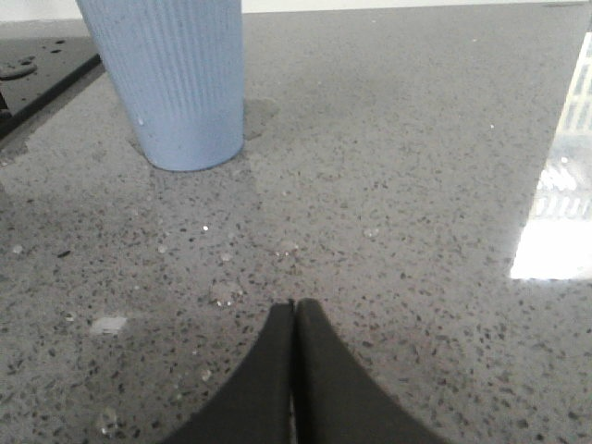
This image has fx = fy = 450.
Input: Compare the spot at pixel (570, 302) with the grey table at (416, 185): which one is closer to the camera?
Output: spot at pixel (570, 302)
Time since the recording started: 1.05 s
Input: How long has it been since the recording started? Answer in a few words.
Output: 1.05 seconds
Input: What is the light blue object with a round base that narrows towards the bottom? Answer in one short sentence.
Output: It looks like a cup or a similar container.
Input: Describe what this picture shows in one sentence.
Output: A light blue cup-like container stands on a shiny grey speckled countertop, with a dark gripper tip at the bottom and a bright reflection on the right.
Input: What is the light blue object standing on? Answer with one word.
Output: Countertop
